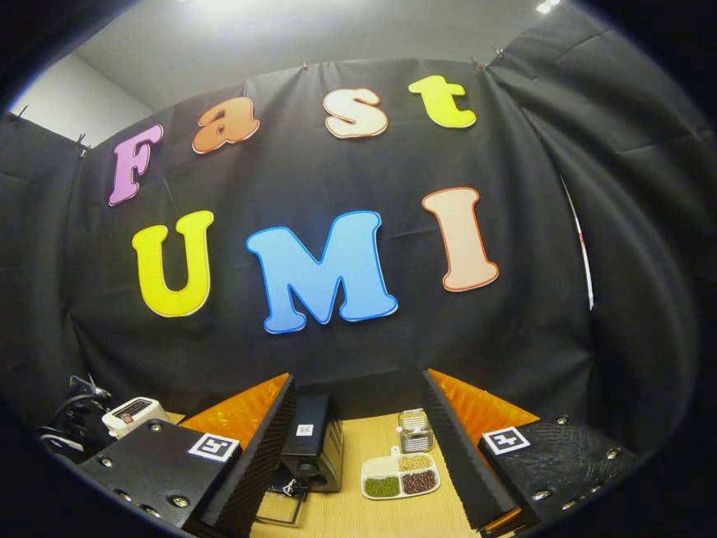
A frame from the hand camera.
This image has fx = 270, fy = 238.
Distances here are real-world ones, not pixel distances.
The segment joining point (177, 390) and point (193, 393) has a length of 6.4 cm.
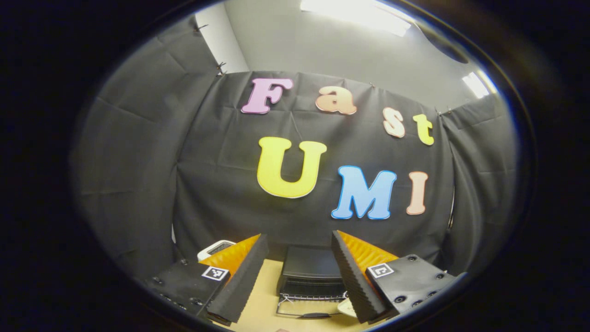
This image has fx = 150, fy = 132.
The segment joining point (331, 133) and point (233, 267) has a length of 81.3 cm.
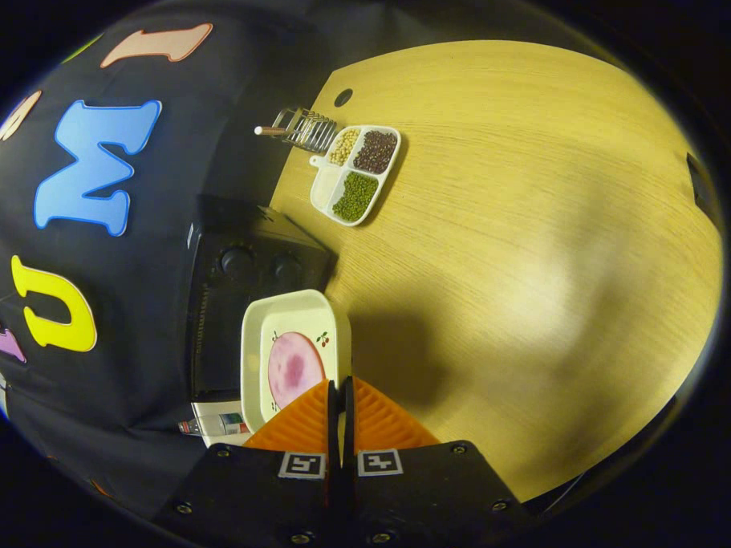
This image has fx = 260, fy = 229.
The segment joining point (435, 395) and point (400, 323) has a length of 9.9 cm.
